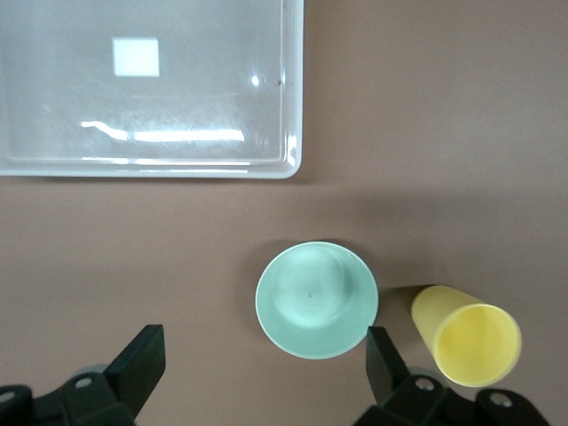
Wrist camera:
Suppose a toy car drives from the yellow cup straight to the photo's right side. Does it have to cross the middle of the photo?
No.

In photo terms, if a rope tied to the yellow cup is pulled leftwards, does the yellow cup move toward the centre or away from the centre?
Toward the centre.

